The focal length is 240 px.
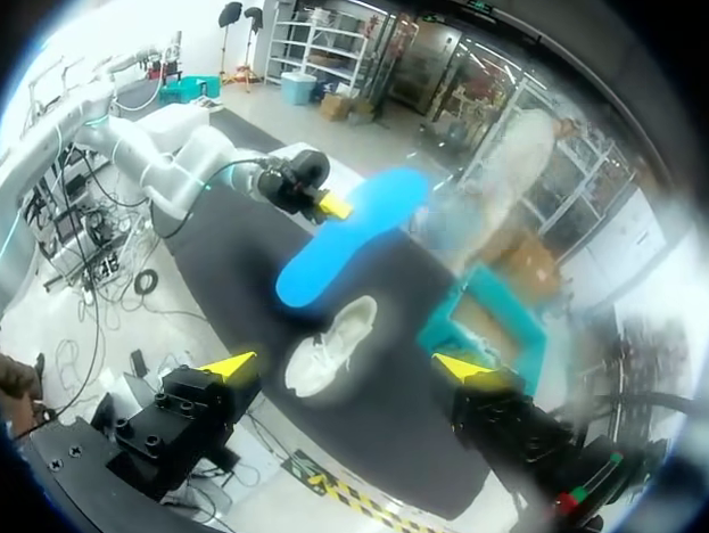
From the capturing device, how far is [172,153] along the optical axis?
0.827 metres

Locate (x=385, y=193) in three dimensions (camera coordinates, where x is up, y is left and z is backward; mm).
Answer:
(101, -42, -318)

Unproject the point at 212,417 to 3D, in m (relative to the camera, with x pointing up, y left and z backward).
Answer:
(-0.051, 0.048, -0.059)

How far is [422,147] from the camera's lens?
334.0cm

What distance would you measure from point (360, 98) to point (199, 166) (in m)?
3.508

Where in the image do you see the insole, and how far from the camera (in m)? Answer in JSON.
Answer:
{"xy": [349, 237], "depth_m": 0.306}

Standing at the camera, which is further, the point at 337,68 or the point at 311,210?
the point at 337,68

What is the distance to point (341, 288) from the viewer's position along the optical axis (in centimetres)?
68.8

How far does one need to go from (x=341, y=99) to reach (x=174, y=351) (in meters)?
3.415

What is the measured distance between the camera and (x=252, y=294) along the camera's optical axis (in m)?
0.599

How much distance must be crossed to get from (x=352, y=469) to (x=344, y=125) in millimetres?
3644

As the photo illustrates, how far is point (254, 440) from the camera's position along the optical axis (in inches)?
33.58

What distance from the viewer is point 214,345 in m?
1.116

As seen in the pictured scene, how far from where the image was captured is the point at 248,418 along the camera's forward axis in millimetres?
941

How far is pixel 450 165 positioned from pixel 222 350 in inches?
142.71

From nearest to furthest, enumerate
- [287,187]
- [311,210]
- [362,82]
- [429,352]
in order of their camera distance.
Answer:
[287,187], [311,210], [429,352], [362,82]

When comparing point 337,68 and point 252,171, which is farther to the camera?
point 337,68

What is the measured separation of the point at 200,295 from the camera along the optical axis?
550 millimetres
